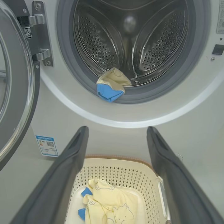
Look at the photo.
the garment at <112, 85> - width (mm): 80
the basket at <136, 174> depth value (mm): 490
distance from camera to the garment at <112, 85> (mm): 416
